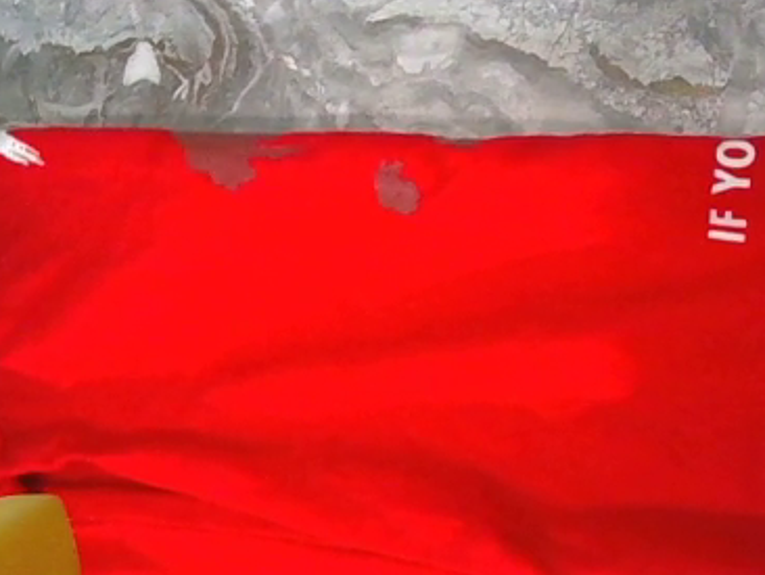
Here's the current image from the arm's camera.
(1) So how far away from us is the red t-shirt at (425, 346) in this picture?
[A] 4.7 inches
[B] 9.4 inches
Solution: B
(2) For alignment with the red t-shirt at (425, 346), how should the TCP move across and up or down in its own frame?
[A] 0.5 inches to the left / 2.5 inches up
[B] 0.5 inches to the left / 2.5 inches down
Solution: B
